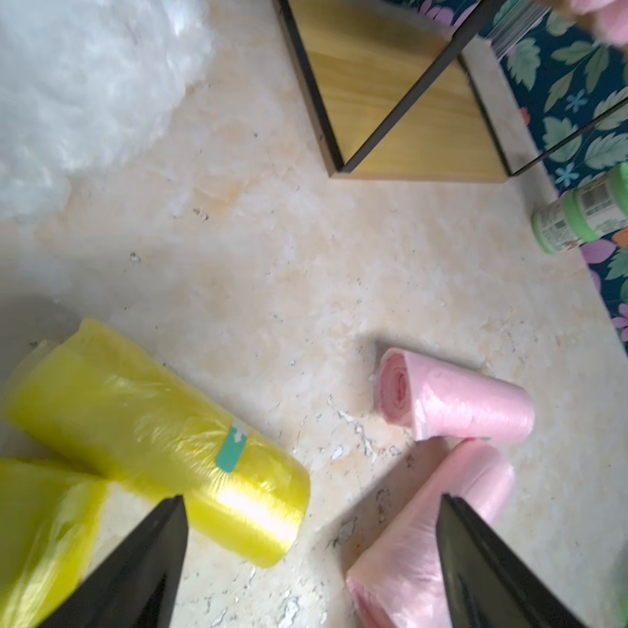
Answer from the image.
Lining my fingers up with the pink roll located at (435,397) takes a sideways move of 8 cm right.
The teal sticker located at (232,448) lies roughly 8 cm from the fingertips.
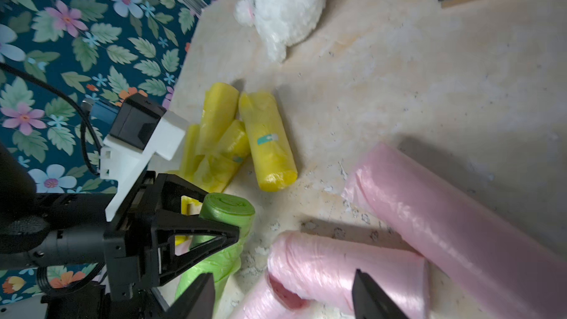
Lining my fingers up with the green roll located at (228,209) takes a sideways move of 5 cm left.
The uppermost pink roll located at (501,266) lies roughly 13 cm from the fingertips.
